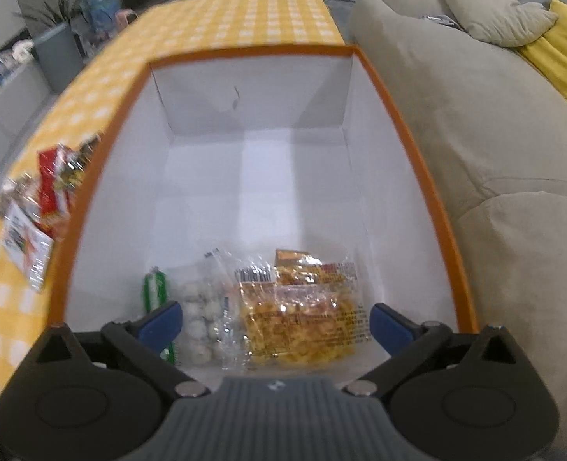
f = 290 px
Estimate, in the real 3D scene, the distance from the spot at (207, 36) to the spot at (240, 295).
approx. 55.0 cm
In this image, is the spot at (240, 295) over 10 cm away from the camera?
yes
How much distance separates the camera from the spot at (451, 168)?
approx. 41.2 cm
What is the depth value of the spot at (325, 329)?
approx. 17.8 cm
